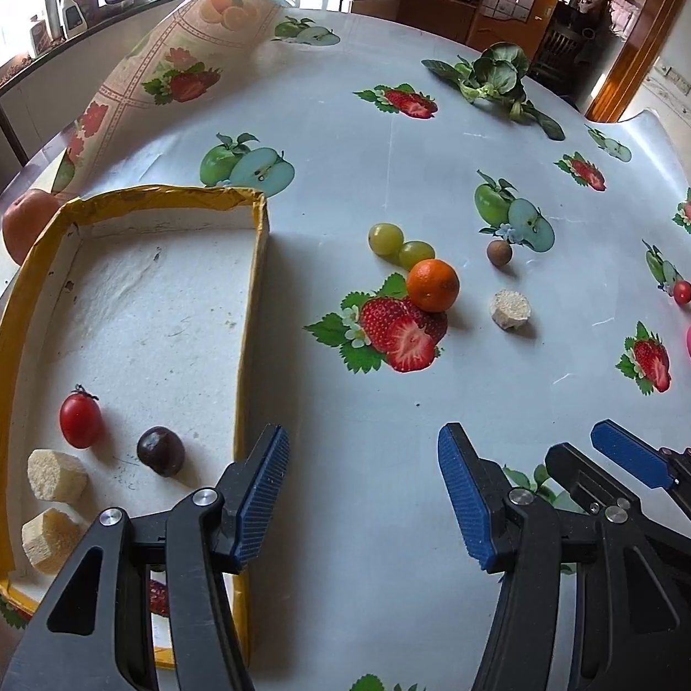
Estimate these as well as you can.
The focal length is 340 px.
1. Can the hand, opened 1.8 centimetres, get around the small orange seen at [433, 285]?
Nope
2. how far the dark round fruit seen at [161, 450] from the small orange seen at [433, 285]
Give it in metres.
0.187 metres
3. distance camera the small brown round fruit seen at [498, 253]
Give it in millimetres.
250 millimetres
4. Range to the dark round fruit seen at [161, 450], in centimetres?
15.0 centimetres
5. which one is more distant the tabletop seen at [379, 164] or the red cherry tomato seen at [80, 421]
The tabletop
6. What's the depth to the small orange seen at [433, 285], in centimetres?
21.0 centimetres
